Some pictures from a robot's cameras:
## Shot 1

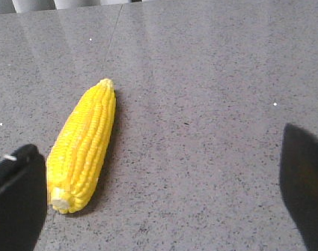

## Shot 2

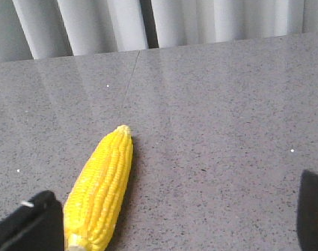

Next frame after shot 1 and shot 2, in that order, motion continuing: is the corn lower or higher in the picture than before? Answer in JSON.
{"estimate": "lower"}
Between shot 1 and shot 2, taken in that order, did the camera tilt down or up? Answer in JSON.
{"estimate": "up"}
